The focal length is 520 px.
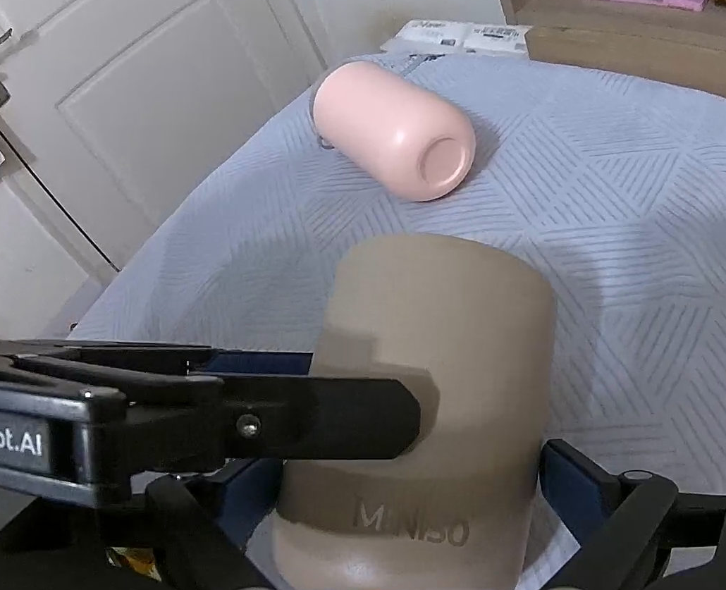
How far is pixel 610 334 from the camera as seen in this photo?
199 mm

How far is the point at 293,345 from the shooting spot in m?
0.263

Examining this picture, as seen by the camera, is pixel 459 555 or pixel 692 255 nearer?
pixel 459 555

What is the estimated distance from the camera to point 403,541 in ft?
0.351

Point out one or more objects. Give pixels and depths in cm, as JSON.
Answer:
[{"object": "grey quilted bedspread", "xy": [626, 237], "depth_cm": 22.7}]

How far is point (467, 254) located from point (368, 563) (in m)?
0.078

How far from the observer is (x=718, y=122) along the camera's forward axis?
0.249m

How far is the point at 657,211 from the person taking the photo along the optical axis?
229mm

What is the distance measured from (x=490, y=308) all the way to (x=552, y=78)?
0.932 ft

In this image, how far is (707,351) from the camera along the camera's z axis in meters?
0.176

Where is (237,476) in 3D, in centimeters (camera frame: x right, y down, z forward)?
(-2.7, 3.8, 10.4)

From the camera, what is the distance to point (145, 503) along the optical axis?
8.4 centimetres

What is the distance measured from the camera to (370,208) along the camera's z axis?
0.311m

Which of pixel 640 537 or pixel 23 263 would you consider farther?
pixel 23 263

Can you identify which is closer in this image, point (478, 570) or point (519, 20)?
point (478, 570)

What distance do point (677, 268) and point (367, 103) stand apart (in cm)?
18.7

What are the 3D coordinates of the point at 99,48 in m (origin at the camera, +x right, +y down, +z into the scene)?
(-0.614, -0.573, 1.005)

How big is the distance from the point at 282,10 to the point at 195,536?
4.972ft
